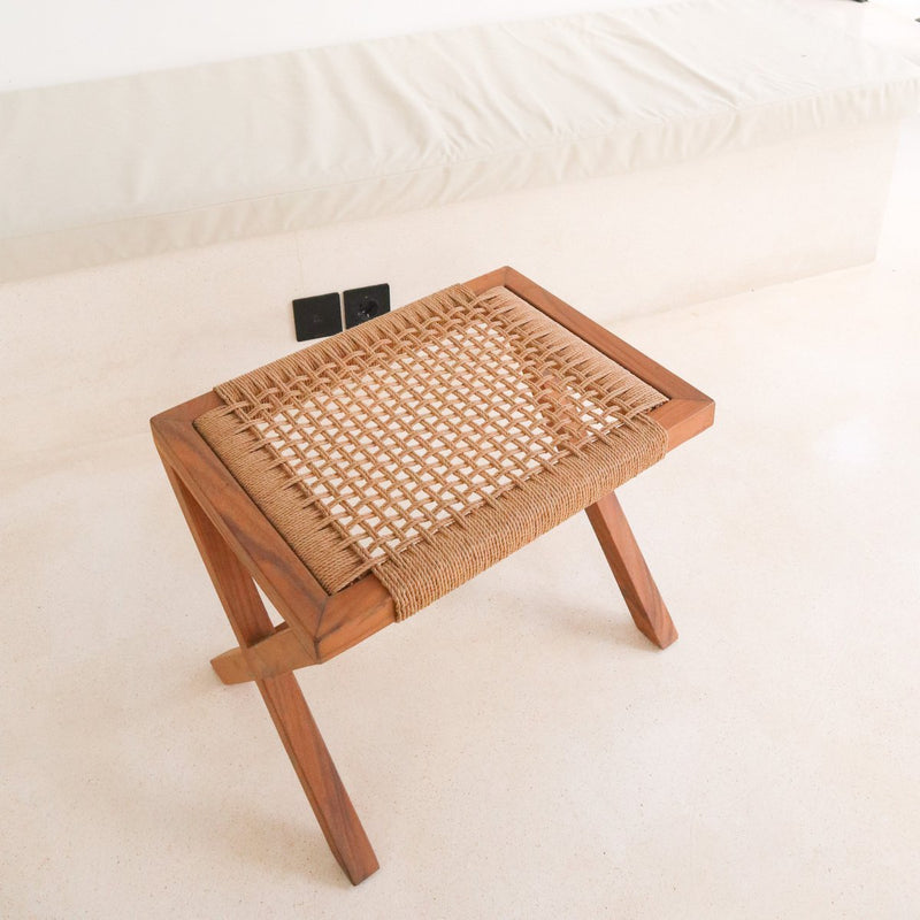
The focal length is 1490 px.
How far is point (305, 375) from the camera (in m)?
1.379
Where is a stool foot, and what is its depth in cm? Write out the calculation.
Position in the image: (282, 696)
Edges: (165, 461), (365, 875)
Size in pixels = √((365 - 165)² + (875 - 461)²) = 460 px
Real size ≈ 41.0 cm
Distance from the camera = focal length × real size / size in pixels = 1490 × 41.0 / 460 = 132.8 cm
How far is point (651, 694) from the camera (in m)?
1.501
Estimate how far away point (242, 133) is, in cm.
172.2
